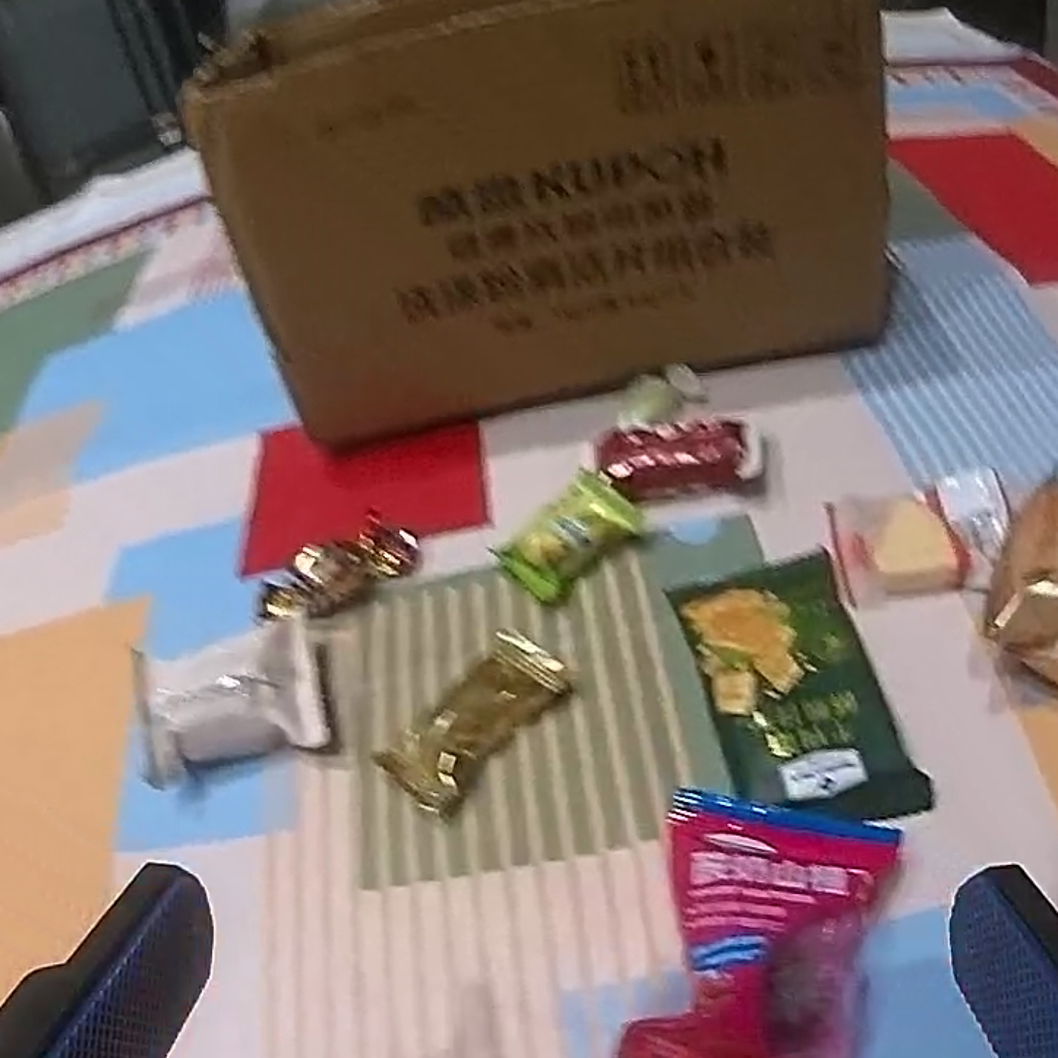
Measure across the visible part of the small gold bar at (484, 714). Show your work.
True size ≈ 5.9 cm
Edge pixels: (407, 795), (547, 650)
Size in the image = √((547 − 407)² + (795 − 650)²) = 202 px
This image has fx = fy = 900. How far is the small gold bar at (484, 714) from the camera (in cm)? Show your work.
Depth = focal length × true size ÷ size in the image = 900 × 5.9 ÷ 202 = 26.3 cm
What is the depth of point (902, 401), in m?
0.319
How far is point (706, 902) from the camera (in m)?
0.192
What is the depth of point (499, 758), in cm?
25.2
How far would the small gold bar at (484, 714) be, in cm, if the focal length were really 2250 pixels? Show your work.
Depth = focal length × true size ÷ size in the image = 2250 × 5.9 ÷ 202 = 65.7 cm
